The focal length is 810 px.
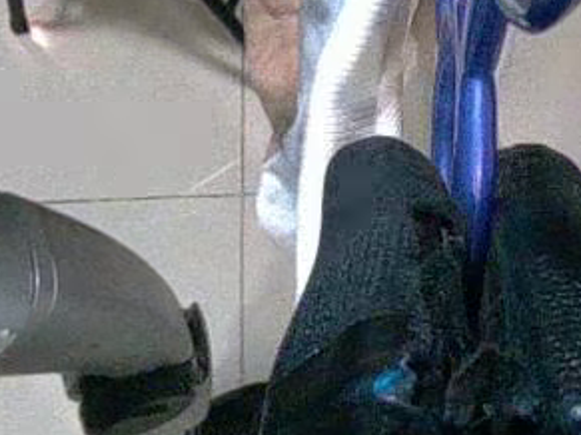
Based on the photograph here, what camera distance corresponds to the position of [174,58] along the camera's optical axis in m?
1.107

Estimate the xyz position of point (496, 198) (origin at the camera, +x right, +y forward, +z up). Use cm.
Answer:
(2.1, 8.0, 0.2)

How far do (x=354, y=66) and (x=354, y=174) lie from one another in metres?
0.045

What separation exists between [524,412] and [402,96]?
79mm

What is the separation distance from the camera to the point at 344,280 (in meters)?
0.071

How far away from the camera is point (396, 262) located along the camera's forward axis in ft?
0.230

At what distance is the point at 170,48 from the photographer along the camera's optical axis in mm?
1114

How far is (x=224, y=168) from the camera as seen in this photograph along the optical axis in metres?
1.036

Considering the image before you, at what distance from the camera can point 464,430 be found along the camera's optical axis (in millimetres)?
64

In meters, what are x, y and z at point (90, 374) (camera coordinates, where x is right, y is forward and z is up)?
(-0.124, 0.548, -0.098)

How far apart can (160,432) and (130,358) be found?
164 millimetres

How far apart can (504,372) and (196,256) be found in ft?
3.070

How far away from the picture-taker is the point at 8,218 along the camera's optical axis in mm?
423

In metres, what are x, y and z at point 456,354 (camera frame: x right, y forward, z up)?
(0.014, 0.066, -0.011)

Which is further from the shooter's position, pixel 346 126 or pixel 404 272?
pixel 346 126

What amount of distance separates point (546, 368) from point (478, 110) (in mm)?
33

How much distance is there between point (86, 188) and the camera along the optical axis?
102.9cm

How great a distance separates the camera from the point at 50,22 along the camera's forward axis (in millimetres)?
1135
